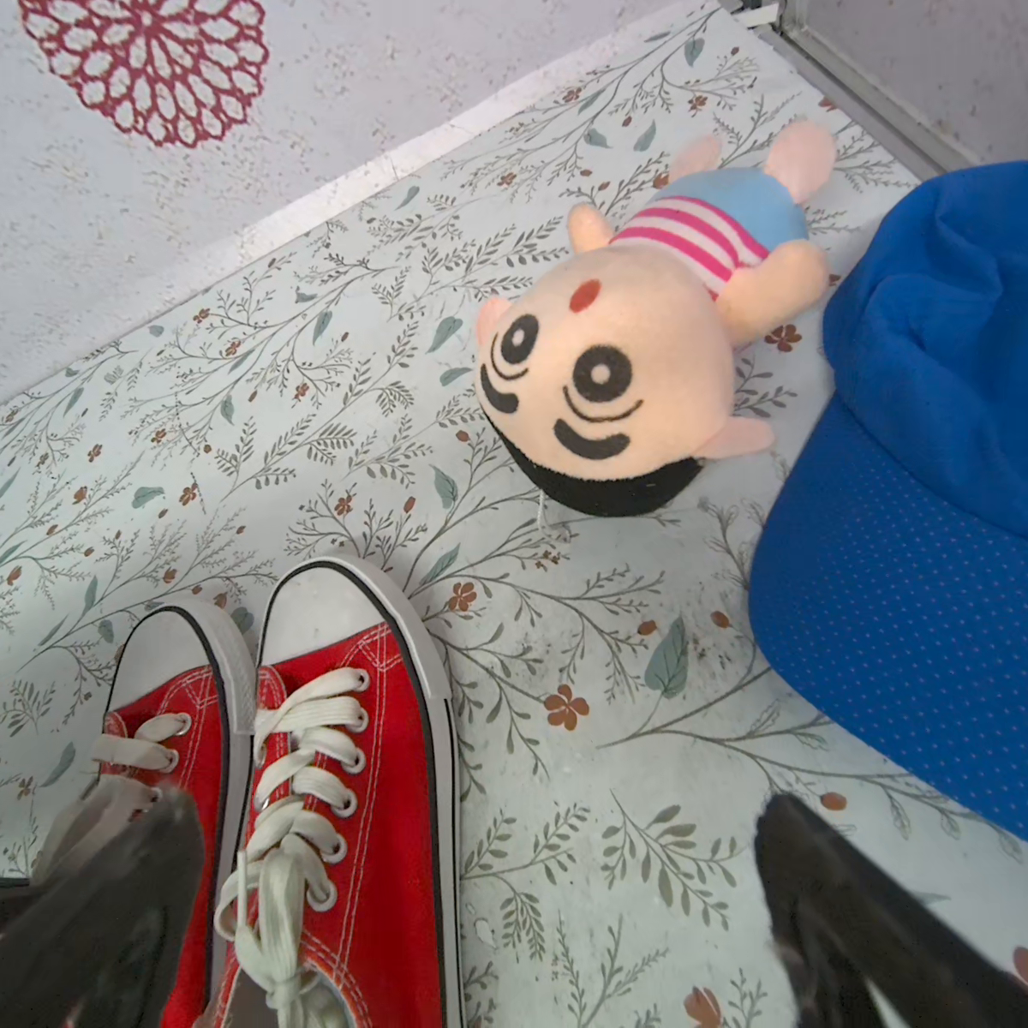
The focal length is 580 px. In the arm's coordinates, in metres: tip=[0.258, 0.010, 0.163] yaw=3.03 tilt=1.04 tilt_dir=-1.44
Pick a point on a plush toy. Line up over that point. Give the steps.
Plush toy: pixel (605, 361)
Where the gripper would land: (638, 854)
Error right in the image: about 0.020 m (measured in the arm's xy plane; from this camera angle, the point appears left of the landing spot)
Error up in the image: about 0.153 m
Image right, in the arm's axes = (cos(yaw), sin(yaw)) = (cos(3.03), sin(3.03)) = (-0.994, 0.111)
Image up, in the arm's axes = (-sin(yaw), cos(yaw)) = (-0.111, -0.994)
Move = error right * image right + error up * image up = 0.020 * (-0.994, 0.111) + 0.153 * (-0.111, -0.994) = (-0.037, -0.150) m
Goal = tip + move = (0.258, 0.010) + (-0.037, -0.150) = (0.221, -0.140) m
Length of the move = sqrt((-0.037)^2 + (-0.150)^2) = 0.154 m
Already lined up (within 0.02 m)? 0.154 >= 0.02, so no
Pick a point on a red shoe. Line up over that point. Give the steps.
Red shoe: pixel (337, 893)
Where the gripper would land: (638, 854)
Error right in the image: about -0.093 m
Error up in the image: about -0.012 m
Image right, in the arm's axes = (cos(yaw), sin(yaw)) = (cos(3.03), sin(3.03)) = (-0.994, 0.111)
Image up, in the arm's axes = (-sin(yaw), cos(yaw)) = (-0.111, -0.994)
Move = error right * image right + error up * image up = -0.093 * (-0.994, 0.111) + (-0.012) * (-0.111, -0.994) = (0.094, 0.002) m
Goal = tip + move = (0.258, 0.010) + (0.094, 0.002) = (0.352, 0.012) m
Length of the move = sqrt(0.094^2 + 0.002^2) = 0.094 m
Already lined up (within 0.02 m)? 0.094 >= 0.02, so no
